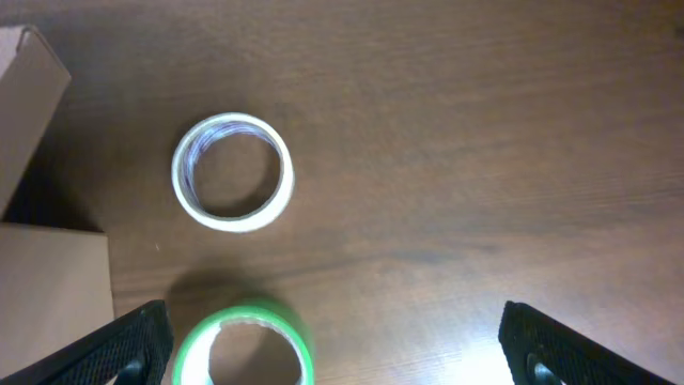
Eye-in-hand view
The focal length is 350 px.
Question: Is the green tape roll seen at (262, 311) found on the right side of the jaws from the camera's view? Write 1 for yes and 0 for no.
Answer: 0

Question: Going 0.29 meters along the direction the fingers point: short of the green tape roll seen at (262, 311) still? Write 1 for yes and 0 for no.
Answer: 0

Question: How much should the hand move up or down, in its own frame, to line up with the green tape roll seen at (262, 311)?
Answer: down: 0.109 meters

